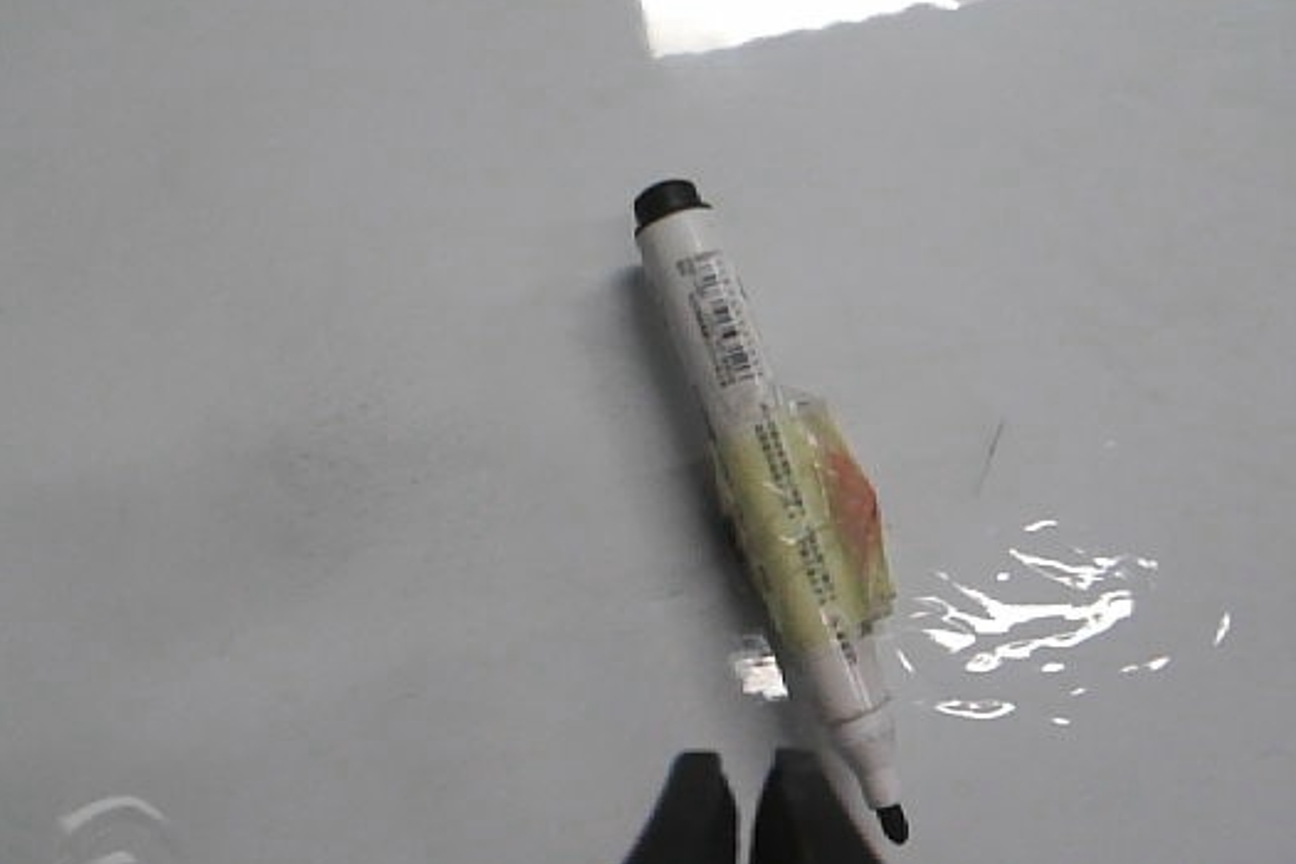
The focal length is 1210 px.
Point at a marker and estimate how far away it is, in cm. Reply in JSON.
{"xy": [801, 504], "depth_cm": 22.3}
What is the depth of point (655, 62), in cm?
25.5
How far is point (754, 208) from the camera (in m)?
0.254
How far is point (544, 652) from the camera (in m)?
0.245
